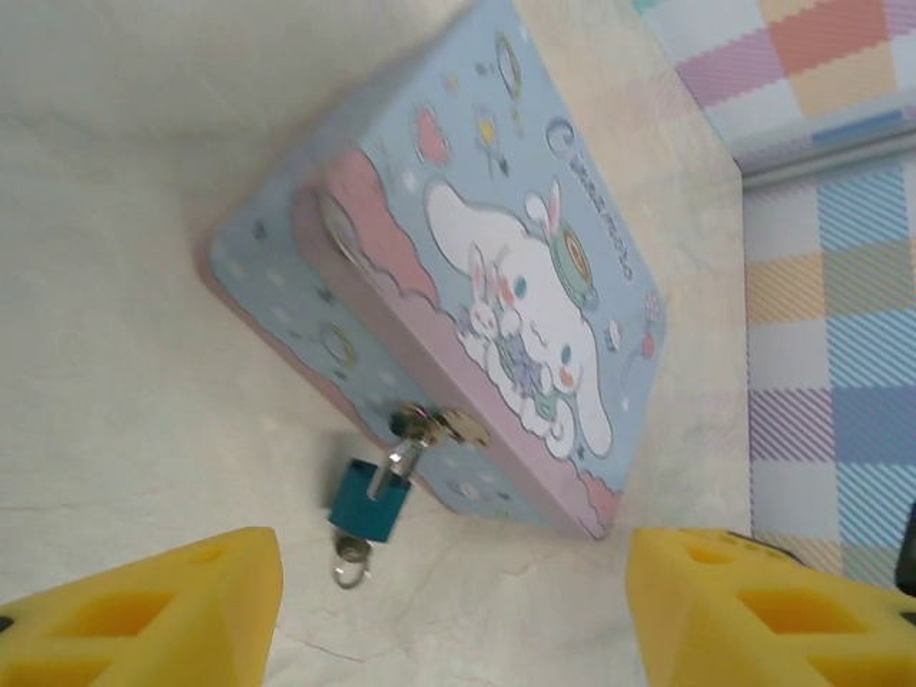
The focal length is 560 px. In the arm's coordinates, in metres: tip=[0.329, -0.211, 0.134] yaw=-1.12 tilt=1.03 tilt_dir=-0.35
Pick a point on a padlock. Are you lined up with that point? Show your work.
Padlock: at (369, 501)
Going straight down, the gripper lands at: (150, 511)
Error right in the picture ≈ 0.064 m
Error up in the picture ≈ 0.000 m
Picture right, in the arm's axes = (cos(yaw), sin(yaw)) = (cos(-1.12), sin(-1.12)) = (0.436, -0.900)
Picture up, in the arm's axes = (-sin(yaw), cos(yaw)) = (0.900, 0.436)
Move = error right × picture right + error up × picture up = 0.064 × (0.436, -0.900) + 0.000 × (0.900, 0.436) = (0.028, -0.058) m
Target = tip + move = (0.329, -0.211) + (0.028, -0.058) = (0.357, -0.269) m
Length of the move = √(0.028² + (-0.058)²) = 0.064 m
Lined up (within 0.02 m)? 0.064 ≥ 0.02, so no
